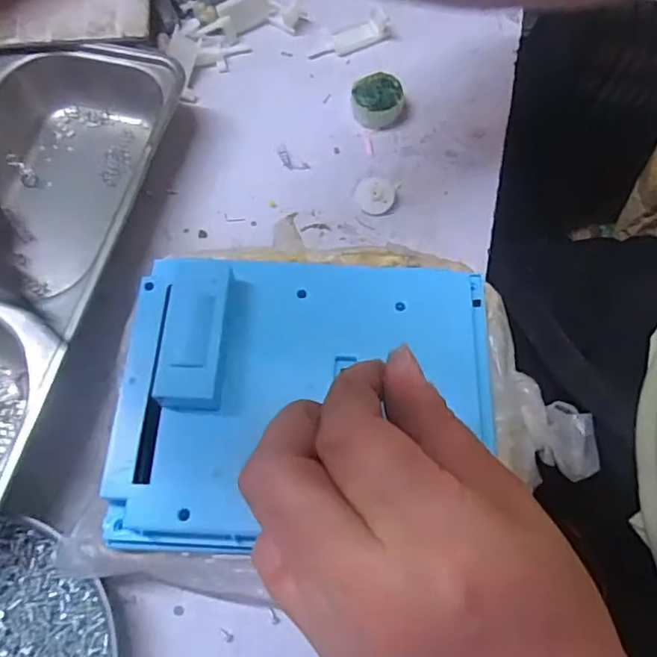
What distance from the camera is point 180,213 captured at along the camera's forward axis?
0.335 metres

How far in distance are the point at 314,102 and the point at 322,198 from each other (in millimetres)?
78

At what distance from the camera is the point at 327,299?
25.3cm

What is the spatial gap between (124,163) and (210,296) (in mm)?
159

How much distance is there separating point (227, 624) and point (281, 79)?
1.067ft

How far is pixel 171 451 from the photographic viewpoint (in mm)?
224

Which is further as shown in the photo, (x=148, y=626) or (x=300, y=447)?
(x=148, y=626)

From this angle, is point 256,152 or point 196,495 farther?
point 256,152

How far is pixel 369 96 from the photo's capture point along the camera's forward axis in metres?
0.354

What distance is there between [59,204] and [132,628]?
9.29 inches

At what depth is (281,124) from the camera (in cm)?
36.5

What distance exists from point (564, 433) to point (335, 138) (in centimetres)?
22.4

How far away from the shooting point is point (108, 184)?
1.114 feet

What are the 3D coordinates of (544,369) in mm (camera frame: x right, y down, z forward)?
(134, 26, 348)

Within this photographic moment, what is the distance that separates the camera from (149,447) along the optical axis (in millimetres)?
226

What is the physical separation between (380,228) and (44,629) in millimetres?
263

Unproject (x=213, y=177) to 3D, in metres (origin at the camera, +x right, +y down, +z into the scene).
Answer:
(-0.071, -0.094, 0.348)

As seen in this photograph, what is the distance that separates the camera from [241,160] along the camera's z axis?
1.164 feet

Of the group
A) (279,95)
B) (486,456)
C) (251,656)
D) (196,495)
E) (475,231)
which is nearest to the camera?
(486,456)

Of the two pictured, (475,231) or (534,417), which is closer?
(534,417)

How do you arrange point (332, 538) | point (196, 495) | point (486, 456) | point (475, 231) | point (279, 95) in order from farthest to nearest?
1. point (279, 95)
2. point (475, 231)
3. point (196, 495)
4. point (486, 456)
5. point (332, 538)

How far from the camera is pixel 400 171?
349 mm

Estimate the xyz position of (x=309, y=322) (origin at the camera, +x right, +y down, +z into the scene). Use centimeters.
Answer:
(-0.8, -0.3, 24.8)
